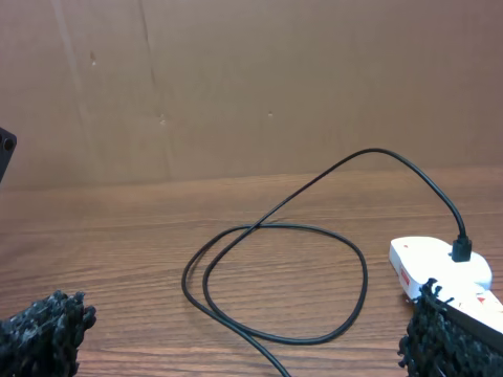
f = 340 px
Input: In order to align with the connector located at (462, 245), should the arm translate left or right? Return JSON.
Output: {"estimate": "right"}
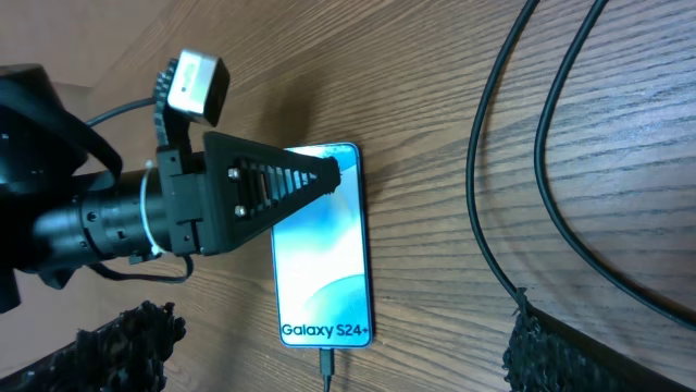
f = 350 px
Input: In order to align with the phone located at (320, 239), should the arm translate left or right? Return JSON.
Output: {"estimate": "left"}
